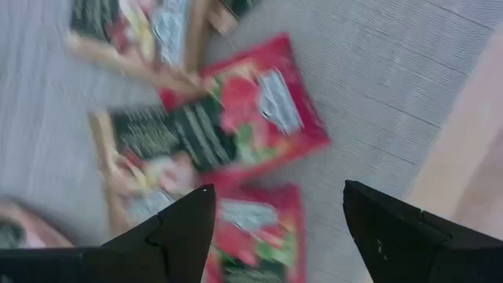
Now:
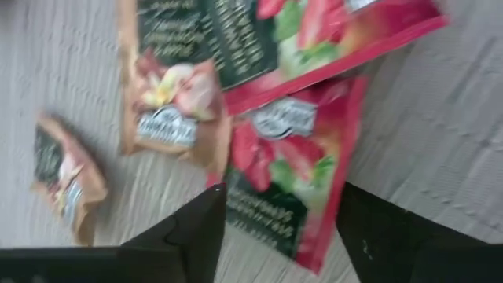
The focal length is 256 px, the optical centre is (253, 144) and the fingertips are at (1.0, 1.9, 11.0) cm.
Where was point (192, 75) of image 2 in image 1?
[174, 167]
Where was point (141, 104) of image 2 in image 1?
[128, 192]
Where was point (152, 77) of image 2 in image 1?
[136, 170]
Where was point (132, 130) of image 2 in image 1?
[121, 212]
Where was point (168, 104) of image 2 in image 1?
[155, 189]
